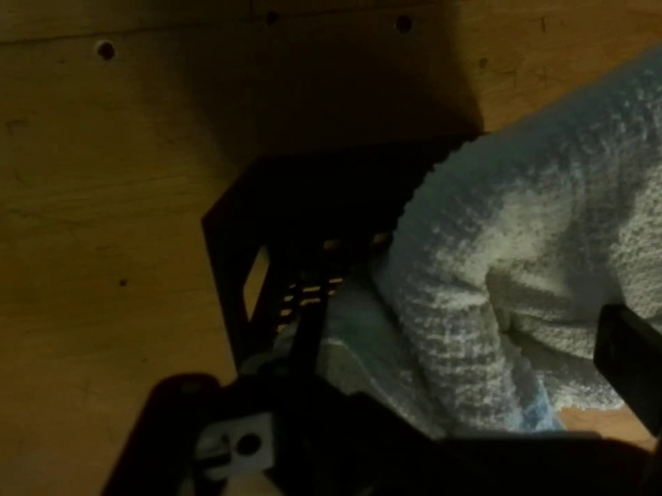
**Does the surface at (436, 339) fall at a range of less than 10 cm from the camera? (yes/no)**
no

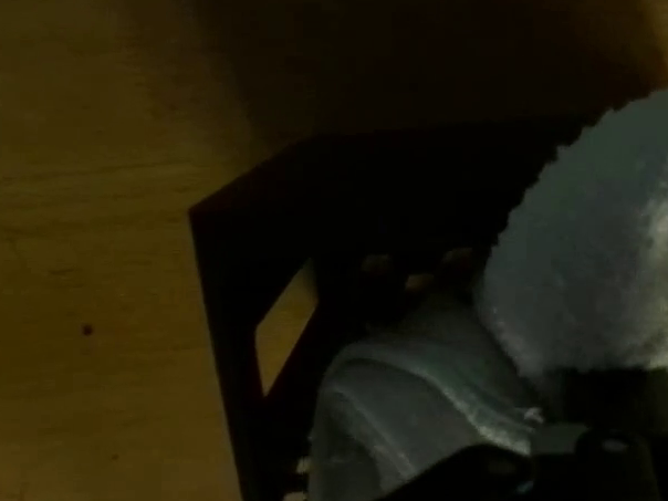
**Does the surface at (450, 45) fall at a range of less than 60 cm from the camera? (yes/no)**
yes

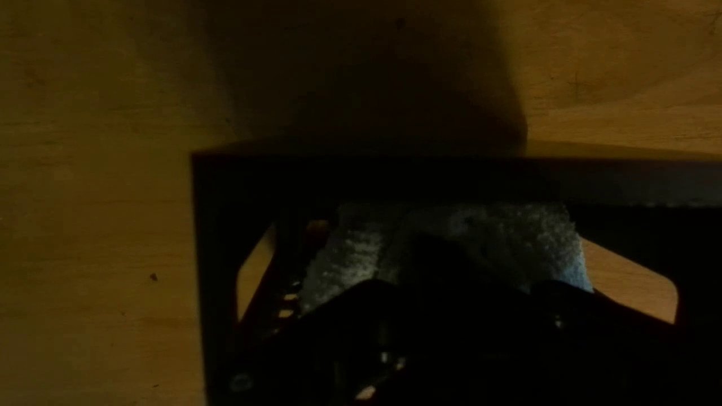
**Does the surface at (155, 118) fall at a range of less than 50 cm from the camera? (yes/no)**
yes

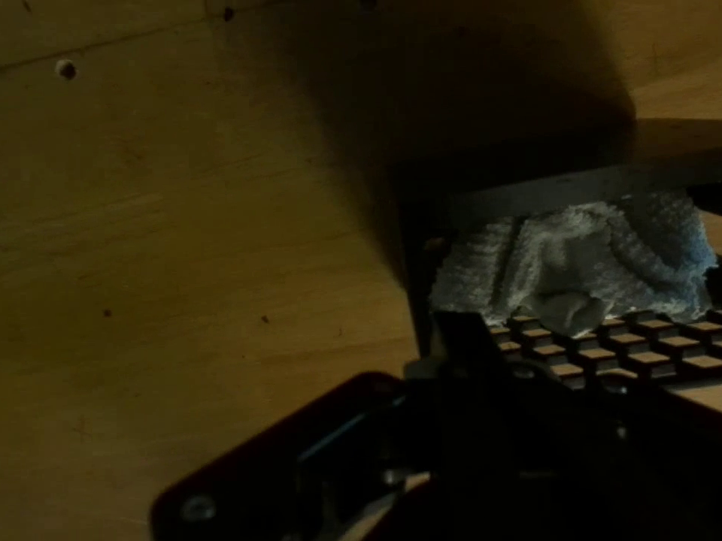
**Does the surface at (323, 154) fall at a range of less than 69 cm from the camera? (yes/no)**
yes

